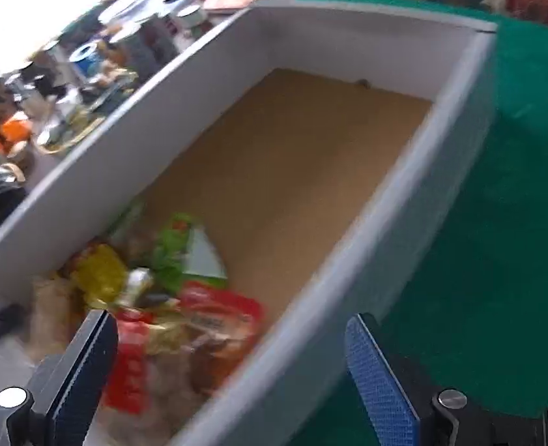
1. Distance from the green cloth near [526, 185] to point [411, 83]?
The Euclidean distance from point [411, 83] to the green cloth near [526, 185] measures 15.9 centimetres.
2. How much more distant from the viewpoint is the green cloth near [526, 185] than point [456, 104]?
The green cloth near [526, 185] sits deeper in the scene than point [456, 104], by 5.3 centimetres.
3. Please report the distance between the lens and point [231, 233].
The camera is separated from point [231, 233] by 36.2 centimetres.
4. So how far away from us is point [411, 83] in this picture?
The camera sees point [411, 83] at a depth of 37.7 centimetres.
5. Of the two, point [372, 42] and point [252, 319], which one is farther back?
Checking point [372, 42] against point [252, 319], the farther from the camera turns out to be point [372, 42].
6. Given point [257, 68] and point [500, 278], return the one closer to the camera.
For point [257, 68] versus point [500, 278], closer to the camera is point [500, 278].
